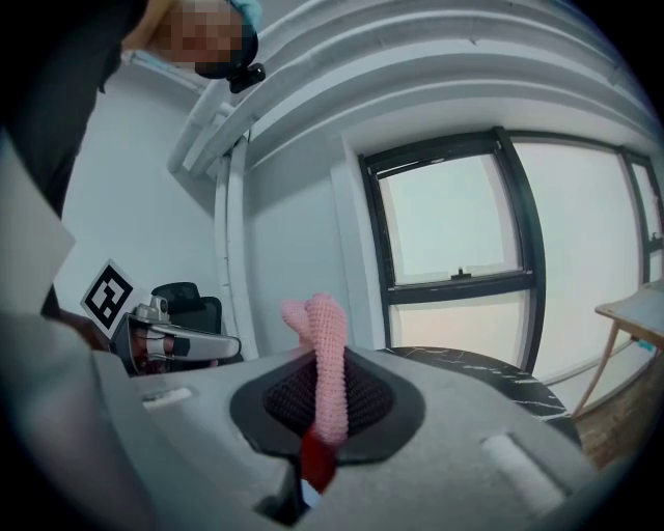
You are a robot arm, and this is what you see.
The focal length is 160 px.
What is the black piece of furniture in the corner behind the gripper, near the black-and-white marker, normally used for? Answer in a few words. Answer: Sitting on
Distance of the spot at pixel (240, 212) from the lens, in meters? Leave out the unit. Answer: 0.783
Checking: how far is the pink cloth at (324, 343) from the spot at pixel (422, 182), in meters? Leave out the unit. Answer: 1.029
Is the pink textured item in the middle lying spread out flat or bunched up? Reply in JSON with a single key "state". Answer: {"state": "bunched up"}
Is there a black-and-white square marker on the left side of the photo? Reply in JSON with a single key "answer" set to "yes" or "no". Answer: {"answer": "yes"}
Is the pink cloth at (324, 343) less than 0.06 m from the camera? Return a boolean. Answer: False
